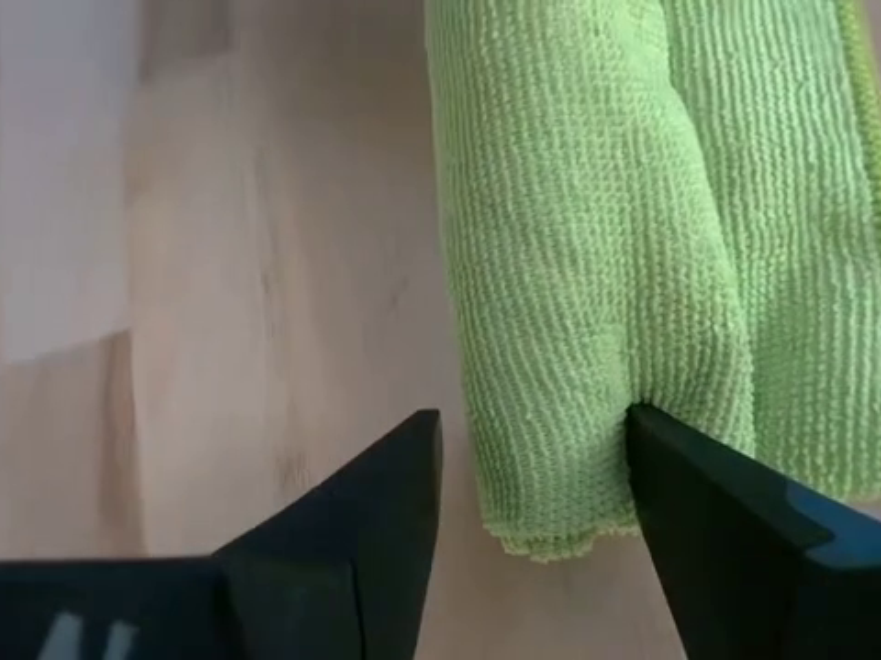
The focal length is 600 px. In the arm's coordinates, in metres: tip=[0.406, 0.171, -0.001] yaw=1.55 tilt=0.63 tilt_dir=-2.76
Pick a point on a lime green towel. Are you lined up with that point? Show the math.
Lime green towel: pixel (678, 235)
Spot straight below the gripper: (536, 433)
Offset right in the picture ≈ 0.027 m
Offset up in the picture ≈ 0.032 m
Picture right, in the arm's axes = (cos(yaw), sin(yaw)) = (cos(1.55), sin(1.55)) = (0.021, 1.000)
Picture up, in the arm's axes = (-sin(yaw), cos(yaw)) = (-1.000, 0.021)
Move = offset right · picture right + offset up · picture up = 0.027 · (0.021, 1.000) + 0.032 · (-1.000, 0.021) = (-0.031, 0.028) m
New position = tip + move = (0.406, 0.171) + (-0.031, 0.028) = (0.375, 0.199) m
Distance to move = √((-0.031)² + 0.028²) = 0.042 m
Lined up (within 0.02 m)? 0.042 ≥ 0.02, so no
